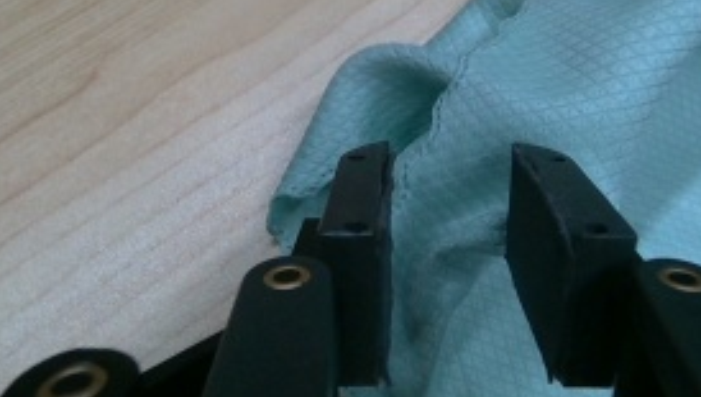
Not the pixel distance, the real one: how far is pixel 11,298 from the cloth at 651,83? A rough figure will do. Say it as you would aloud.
fourteen centimetres
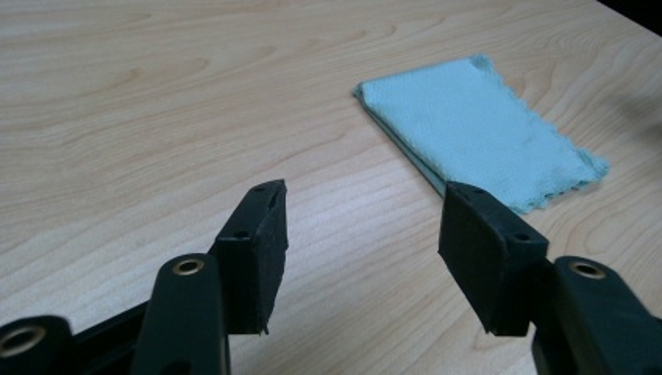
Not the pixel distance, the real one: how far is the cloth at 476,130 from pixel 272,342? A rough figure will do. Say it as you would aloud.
eighteen centimetres
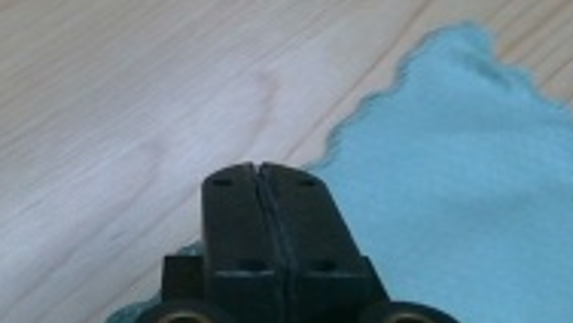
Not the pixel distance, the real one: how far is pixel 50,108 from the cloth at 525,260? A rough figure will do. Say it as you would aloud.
eleven centimetres
